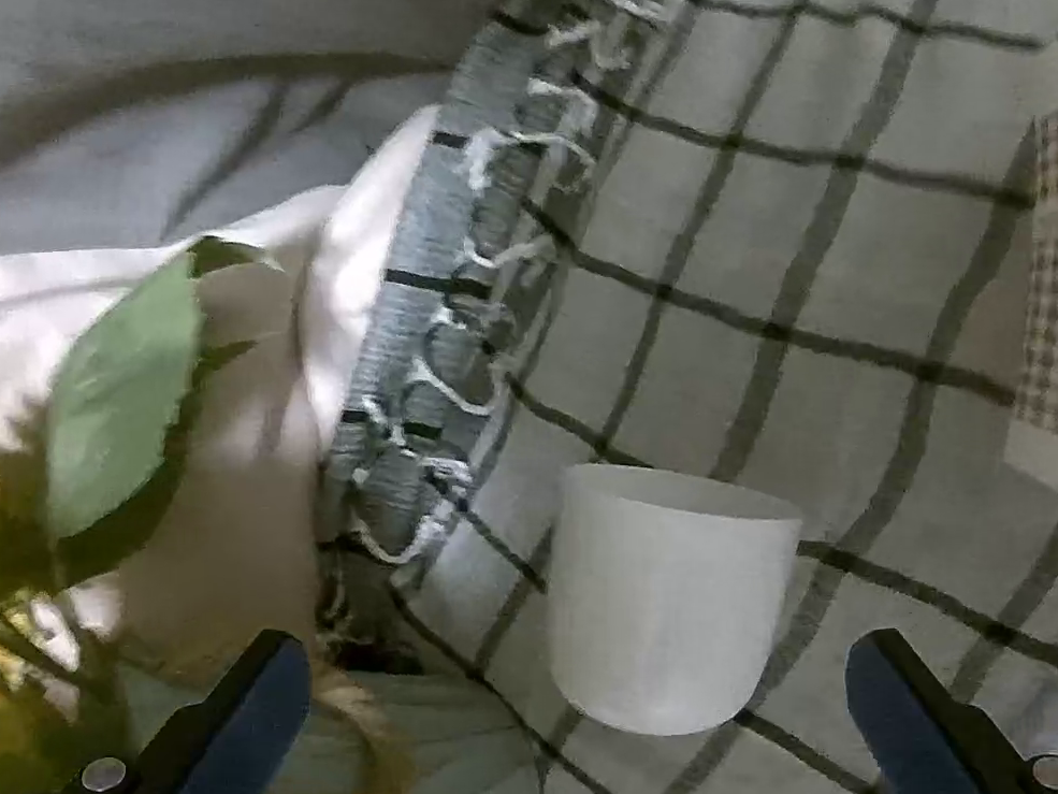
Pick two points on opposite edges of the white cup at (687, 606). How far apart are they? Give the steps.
Real span ≈ 6.2 cm
Edges: (549, 585), (777, 621)
Apparent span = √((777 - 549)² + (621 - 585)²) = 231 px
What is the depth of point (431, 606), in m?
0.300
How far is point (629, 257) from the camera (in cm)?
24.3
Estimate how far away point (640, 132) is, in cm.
24.2
